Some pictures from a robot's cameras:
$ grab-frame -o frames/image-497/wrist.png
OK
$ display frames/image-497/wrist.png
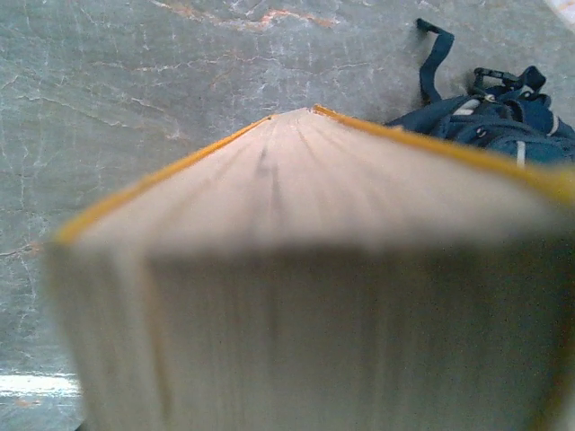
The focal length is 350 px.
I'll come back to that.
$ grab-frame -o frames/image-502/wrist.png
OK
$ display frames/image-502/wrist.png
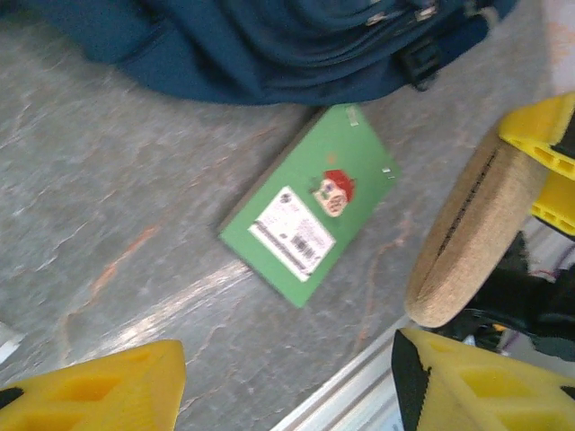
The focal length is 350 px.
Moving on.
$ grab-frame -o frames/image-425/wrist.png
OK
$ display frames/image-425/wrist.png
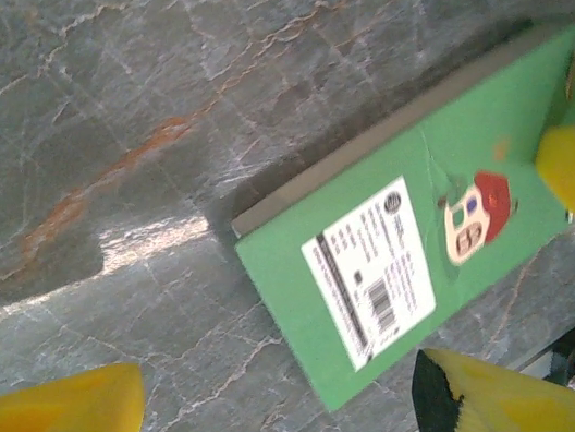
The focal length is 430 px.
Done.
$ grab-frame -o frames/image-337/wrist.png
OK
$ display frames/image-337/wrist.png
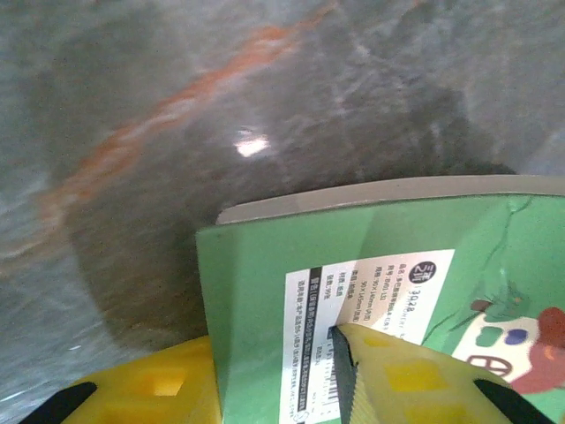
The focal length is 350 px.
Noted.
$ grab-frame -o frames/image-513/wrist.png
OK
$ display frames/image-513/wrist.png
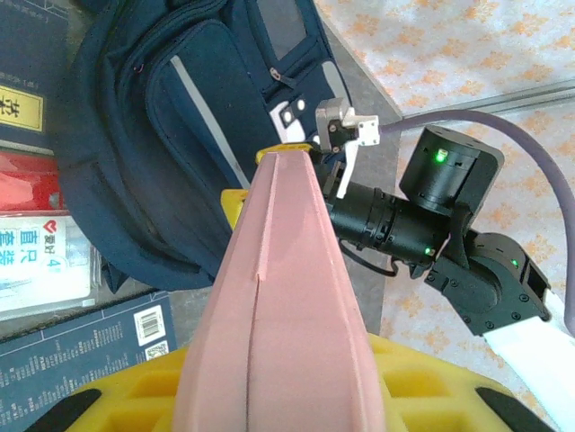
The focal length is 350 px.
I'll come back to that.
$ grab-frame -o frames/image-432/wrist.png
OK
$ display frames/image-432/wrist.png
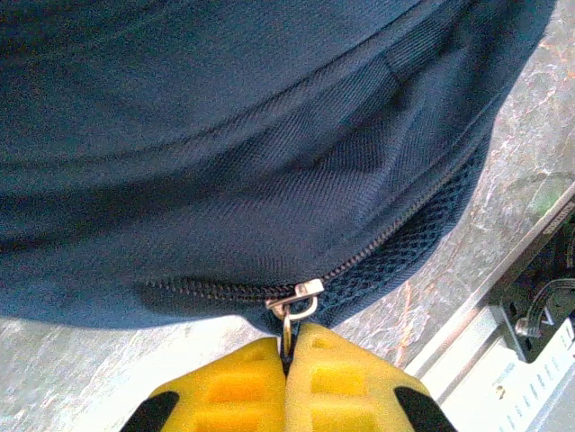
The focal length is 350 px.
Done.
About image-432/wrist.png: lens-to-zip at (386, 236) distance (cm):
12.0
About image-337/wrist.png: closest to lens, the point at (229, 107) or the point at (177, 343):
point at (229, 107)
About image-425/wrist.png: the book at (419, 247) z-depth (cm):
15.3
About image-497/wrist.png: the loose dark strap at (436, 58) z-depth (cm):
40.3
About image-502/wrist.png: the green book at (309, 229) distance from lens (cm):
26.6
